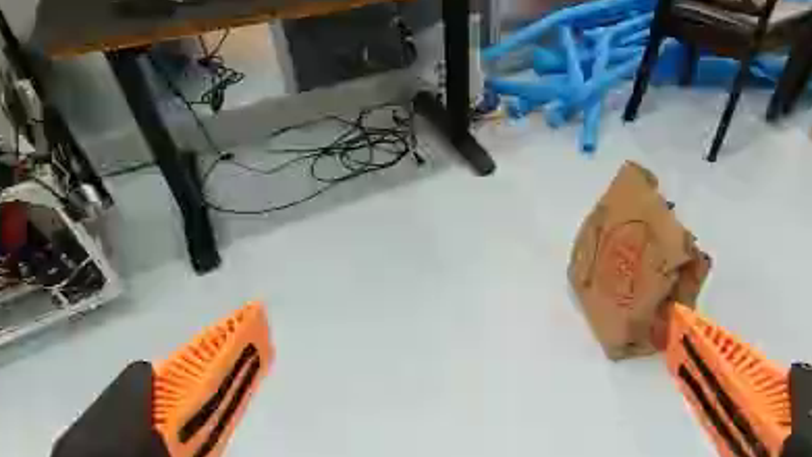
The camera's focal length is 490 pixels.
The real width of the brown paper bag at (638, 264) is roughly 32 cm.
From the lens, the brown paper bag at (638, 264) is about 114 cm away.
